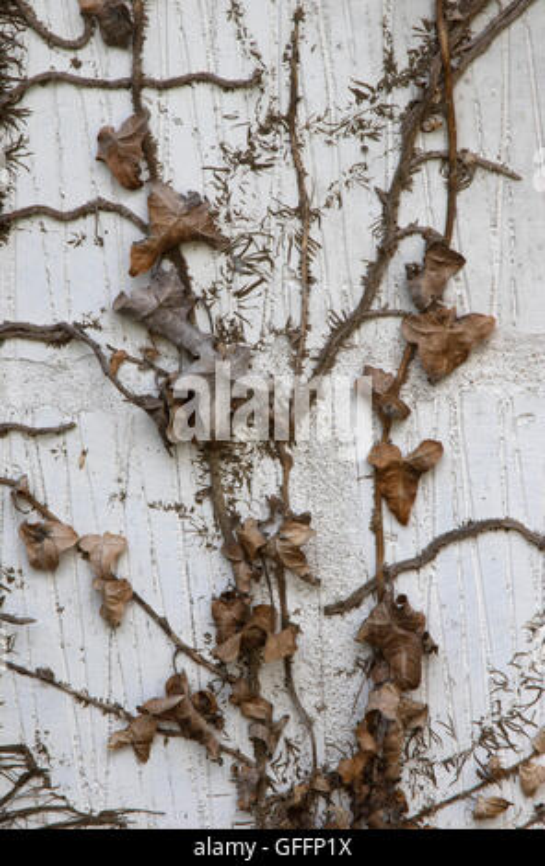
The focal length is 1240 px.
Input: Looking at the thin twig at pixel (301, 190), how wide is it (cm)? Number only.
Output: 0.4
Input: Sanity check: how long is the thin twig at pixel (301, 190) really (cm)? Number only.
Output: 17.5
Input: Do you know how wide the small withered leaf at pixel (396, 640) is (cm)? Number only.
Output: 3.2
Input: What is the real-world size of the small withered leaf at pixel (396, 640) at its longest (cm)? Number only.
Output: 5.7
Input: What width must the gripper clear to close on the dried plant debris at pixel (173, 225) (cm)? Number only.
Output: 4.0
